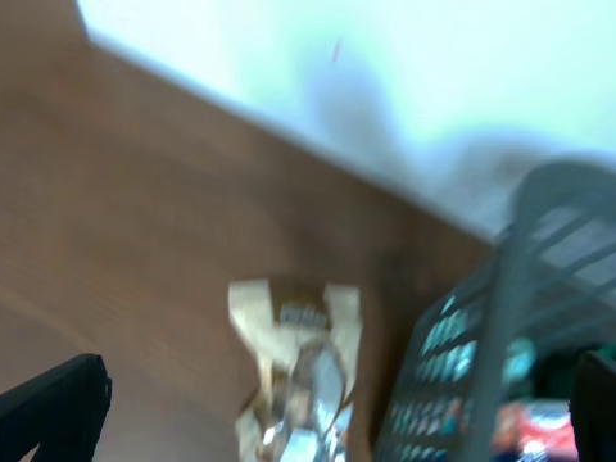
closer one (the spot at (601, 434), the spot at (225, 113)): the spot at (601, 434)
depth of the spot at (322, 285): 510 millimetres
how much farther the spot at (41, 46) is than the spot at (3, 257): 77 millimetres
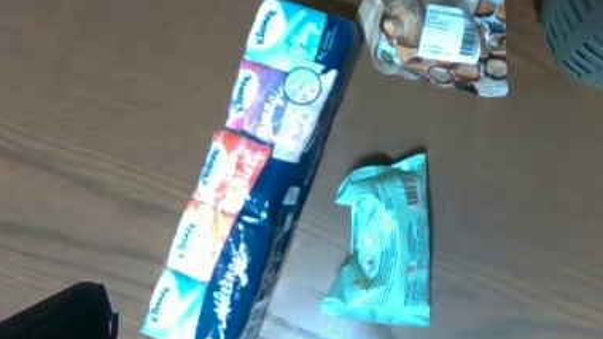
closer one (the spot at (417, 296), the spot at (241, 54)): the spot at (417, 296)
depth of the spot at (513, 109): 394 millimetres
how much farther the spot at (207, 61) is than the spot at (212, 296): 68 millimetres
